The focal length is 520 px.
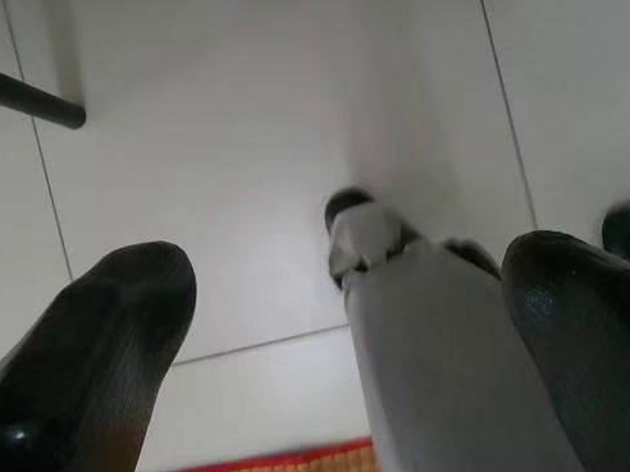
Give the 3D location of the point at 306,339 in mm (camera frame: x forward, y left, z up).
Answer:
(632, 10, -124)

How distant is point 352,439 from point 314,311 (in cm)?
15.9

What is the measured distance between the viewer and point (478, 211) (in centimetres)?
60.9

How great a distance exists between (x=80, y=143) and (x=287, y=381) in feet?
1.26

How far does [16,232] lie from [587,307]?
0.69 meters

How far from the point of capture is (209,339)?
0.63m

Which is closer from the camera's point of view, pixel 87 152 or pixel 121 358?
pixel 121 358

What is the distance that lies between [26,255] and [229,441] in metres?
0.34

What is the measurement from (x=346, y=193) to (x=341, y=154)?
4.7 centimetres

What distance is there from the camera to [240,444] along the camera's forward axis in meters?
0.64

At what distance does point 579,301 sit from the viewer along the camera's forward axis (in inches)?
3.12

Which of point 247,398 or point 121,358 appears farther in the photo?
point 247,398

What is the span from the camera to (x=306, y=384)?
633 mm

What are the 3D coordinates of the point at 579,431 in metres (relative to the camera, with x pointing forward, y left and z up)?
(0.082, -0.041, -0.030)

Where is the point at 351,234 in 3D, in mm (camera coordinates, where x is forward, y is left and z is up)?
(321, -22, 1)

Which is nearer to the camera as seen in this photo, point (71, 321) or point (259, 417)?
point (71, 321)

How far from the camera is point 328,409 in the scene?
24.86 inches

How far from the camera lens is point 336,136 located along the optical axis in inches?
24.14

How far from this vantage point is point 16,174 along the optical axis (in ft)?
2.06

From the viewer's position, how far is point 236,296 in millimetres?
631

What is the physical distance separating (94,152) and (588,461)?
64.1 cm
